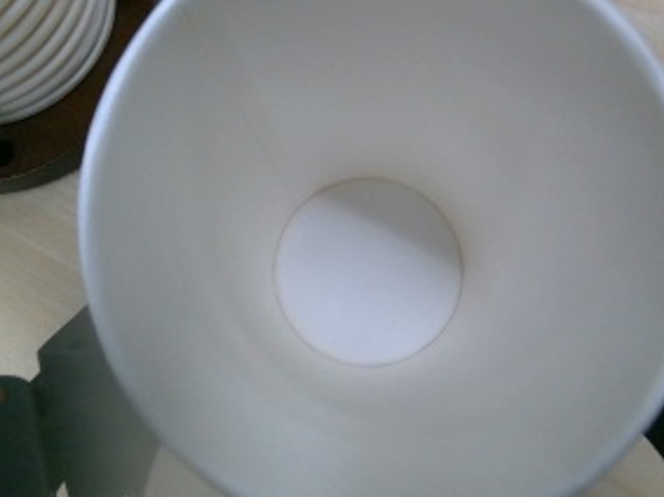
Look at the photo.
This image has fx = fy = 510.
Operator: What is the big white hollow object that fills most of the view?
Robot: A paper cup
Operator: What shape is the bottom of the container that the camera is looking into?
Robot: Round, like a circle
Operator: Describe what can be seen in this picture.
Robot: The camera looks straight down into an empty white paper cup, which takes up most of the view. At the top left is part of a white ribbed object on a dark brown base, and dark grey gripper parts show at the lower left. A light wood-like surface is visible around the edges.
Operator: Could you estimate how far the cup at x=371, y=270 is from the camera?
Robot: The depth of the cup at x=371, y=270 is 14.9cm.
